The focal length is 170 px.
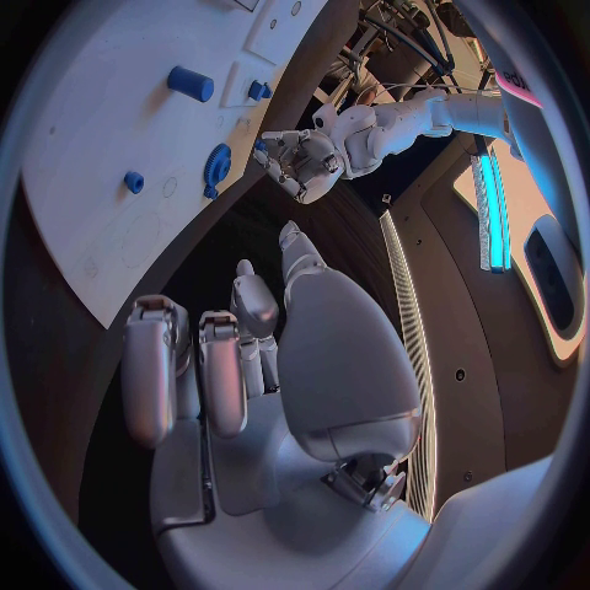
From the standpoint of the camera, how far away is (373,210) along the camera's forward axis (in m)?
2.837

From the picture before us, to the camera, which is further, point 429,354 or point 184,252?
point 429,354

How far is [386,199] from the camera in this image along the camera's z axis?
2.711 m

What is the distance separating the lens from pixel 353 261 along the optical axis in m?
1.511

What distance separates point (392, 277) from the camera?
2.219 meters

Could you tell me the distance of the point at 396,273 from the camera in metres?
2.246

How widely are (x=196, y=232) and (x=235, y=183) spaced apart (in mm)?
160

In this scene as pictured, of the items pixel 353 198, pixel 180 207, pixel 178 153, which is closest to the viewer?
pixel 178 153

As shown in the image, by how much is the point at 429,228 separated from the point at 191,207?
2.937 m

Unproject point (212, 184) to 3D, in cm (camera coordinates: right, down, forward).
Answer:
(-13.1, -14.6, 23.8)

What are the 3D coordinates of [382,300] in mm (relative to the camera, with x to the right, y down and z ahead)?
(1016, 57, 1660)

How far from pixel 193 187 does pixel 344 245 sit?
58.21 inches

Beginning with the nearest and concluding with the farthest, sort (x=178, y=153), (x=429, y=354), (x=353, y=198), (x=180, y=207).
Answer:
(x=178, y=153)
(x=180, y=207)
(x=429, y=354)
(x=353, y=198)

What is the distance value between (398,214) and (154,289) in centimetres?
345.8

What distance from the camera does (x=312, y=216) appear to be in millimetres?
1312

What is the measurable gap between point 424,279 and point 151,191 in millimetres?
2590

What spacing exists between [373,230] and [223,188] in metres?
2.545

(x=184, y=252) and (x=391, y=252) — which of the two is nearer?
(x=184, y=252)

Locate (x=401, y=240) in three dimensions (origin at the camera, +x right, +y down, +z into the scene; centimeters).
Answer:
(186.3, -72.4, 236.9)

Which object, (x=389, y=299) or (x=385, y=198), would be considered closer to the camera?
(x=389, y=299)

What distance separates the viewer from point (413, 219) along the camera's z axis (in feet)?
7.363

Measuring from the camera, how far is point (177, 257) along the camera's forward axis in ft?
0.936

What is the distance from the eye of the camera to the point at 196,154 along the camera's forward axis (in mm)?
171
